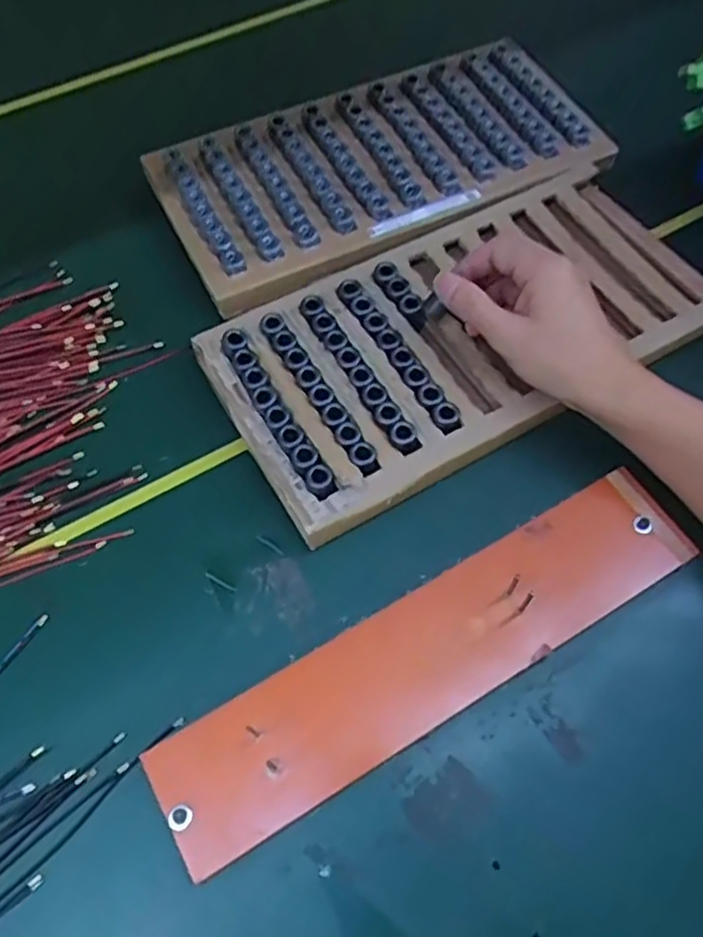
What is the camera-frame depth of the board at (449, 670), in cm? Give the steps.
Edges: (168, 821), (654, 501)
Real size across the line of sight: about 34.1 cm
Apparent size = sqrt((654 - 168)^2 + (821 - 501)^2) = 582 px
Focal length: about 710 px
Depth = focal length * real size / apparent size = 710 * 34.1 / 582 = 41.6 cm
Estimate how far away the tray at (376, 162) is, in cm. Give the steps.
Edges: (181, 245), (565, 90)
Real size across the line of sight: about 34.5 cm
Apparent size = sqrt((565 - 181)^2 + (245 - 90)^2) = 414 px
Depth = focal length * real size / apparent size = 710 * 34.5 / 414 = 59.2 cm
